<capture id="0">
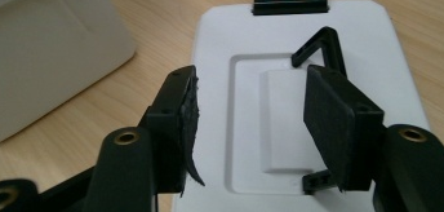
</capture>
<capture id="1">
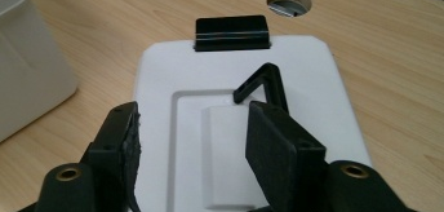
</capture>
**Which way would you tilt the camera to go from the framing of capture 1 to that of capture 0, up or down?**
down

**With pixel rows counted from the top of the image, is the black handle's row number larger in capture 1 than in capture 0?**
yes

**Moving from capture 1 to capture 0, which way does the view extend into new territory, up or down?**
down

